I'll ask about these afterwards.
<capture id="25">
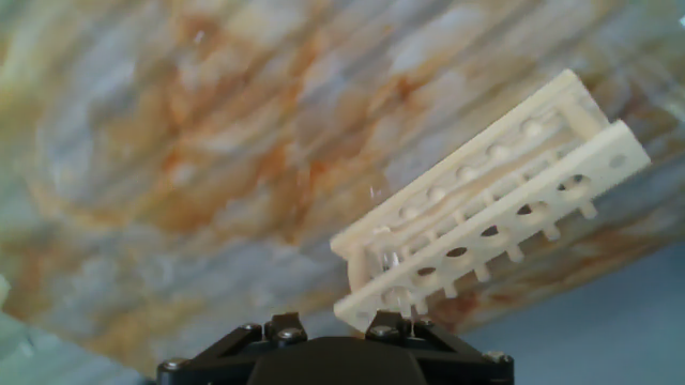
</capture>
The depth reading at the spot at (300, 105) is 13.2 inches.
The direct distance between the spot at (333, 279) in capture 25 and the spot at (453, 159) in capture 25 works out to 7.0 inches.
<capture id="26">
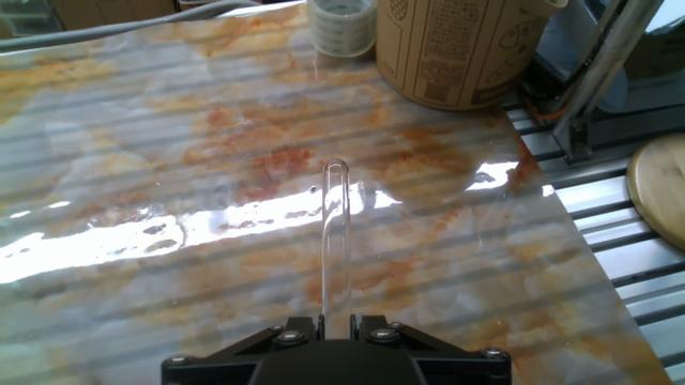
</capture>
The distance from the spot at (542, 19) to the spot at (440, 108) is 5.8 inches.
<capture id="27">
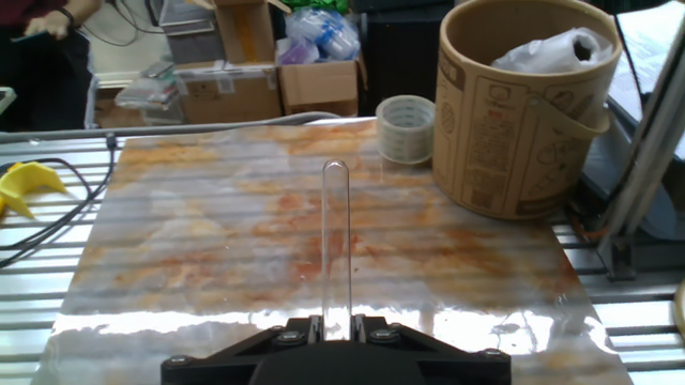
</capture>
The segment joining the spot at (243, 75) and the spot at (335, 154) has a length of 54.4 inches.
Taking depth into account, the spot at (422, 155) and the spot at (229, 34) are 60.4 inches apart.
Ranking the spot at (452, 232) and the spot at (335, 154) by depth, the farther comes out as the spot at (335, 154).
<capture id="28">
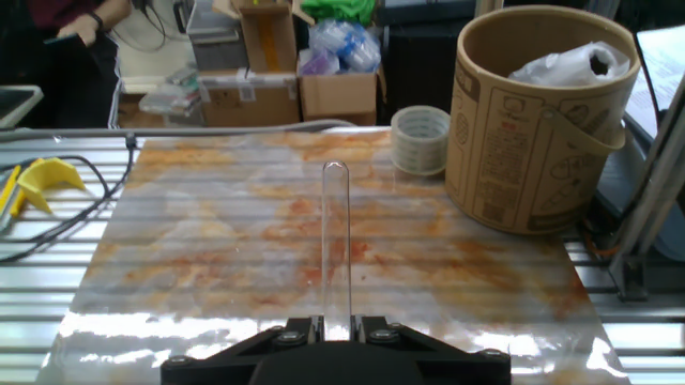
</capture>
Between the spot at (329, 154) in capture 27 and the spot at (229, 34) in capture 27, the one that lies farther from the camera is the spot at (229, 34) in capture 27.
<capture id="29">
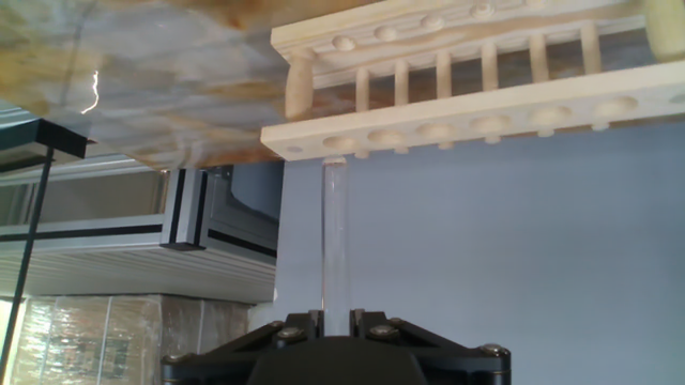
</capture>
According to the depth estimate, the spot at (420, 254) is 25.2 inches from the camera.
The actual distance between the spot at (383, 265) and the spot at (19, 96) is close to 17.6 inches.
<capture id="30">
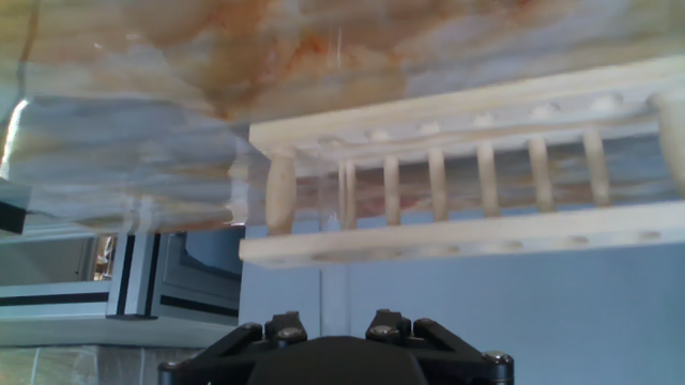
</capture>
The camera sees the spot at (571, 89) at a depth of 9.6 inches.
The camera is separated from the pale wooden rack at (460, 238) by 9.1 inches.
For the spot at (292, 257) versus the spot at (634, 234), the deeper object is the spot at (292, 257).
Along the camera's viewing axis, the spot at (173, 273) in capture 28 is 23.8 inches out.
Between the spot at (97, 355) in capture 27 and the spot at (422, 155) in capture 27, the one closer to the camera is the spot at (97, 355) in capture 27.
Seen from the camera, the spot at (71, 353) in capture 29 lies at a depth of 66.2 inches.
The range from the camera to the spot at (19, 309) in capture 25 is 18.8 inches.
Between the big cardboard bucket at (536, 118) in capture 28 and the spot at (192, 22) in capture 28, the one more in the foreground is the big cardboard bucket at (536, 118) in capture 28.
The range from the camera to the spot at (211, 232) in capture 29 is 28.0 inches.
